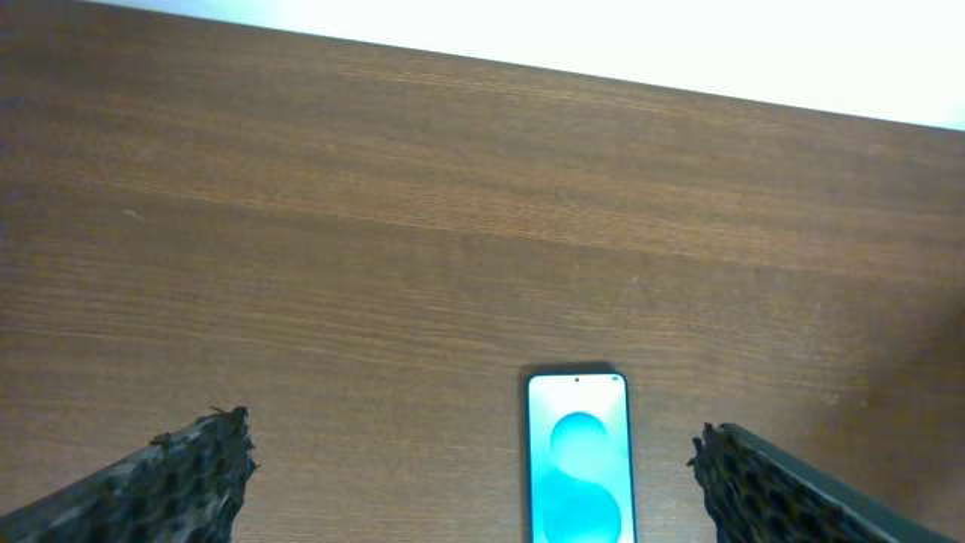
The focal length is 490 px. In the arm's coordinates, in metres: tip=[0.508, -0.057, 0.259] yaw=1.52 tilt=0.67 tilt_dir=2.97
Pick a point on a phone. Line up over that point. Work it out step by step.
Phone: pixel (578, 398)
Where the gripper would land: (443, 395)
Gap right in the image ≈ 0.098 m
Gap up in the image ≈ -0.001 m
Image right, in the arm's axes = (cos(yaw), sin(yaw)) = (cos(1.52), sin(1.52)) = (0.051, 0.999)
Image up, in the arm's axes = (-sin(yaw), cos(yaw)) = (-0.999, 0.051)
Move = gap right × image right + gap up × image up = 0.098 × (0.051, 0.999) + (-0.001) × (-0.999, 0.051) = (0.006, 0.098) m
New position = tip + move = (0.508, -0.057) + (0.006, 0.098) = (0.514, 0.041) m
Length of the move = √(0.006² + 0.098²) = 0.098 m
Lined up to begin with (within 0.02 m)? 0.098 ≥ 0.02, so no
